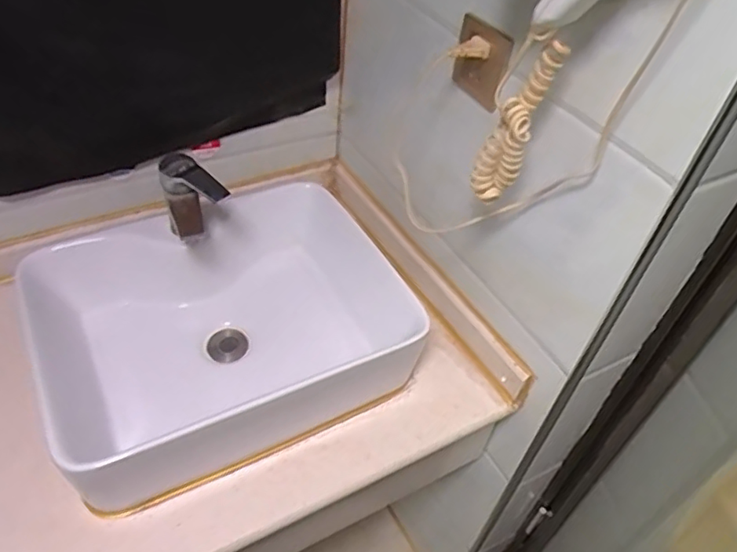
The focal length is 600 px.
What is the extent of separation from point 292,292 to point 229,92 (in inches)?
13.52

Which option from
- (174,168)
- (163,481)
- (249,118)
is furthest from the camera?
(249,118)

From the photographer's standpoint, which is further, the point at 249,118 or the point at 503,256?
the point at 249,118

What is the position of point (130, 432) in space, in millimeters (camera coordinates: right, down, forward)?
(-313, 206, 775)

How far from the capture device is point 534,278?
881 millimetres

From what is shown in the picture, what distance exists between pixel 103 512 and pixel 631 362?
2.335ft

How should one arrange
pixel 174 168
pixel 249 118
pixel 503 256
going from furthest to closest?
1. pixel 249 118
2. pixel 503 256
3. pixel 174 168

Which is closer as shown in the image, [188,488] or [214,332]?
[188,488]

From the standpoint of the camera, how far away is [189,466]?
706 mm

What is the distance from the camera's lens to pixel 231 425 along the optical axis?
69.0cm

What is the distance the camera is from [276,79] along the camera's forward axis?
0.992 m

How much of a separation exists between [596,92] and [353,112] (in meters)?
0.552

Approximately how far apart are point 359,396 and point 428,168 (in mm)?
369

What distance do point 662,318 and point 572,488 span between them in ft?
1.302

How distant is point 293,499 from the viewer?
73.7 centimetres

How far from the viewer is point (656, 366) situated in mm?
798

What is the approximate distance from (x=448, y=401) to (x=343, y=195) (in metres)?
0.504

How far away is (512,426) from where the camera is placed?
1.011 metres

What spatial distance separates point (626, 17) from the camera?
565mm

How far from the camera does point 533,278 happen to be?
881 millimetres

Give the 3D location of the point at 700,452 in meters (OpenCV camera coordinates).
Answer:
(0.414, 0.221, 0.763)

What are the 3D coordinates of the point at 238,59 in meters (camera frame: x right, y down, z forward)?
(-0.205, -0.342, 0.934)

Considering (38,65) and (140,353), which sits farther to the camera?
(140,353)
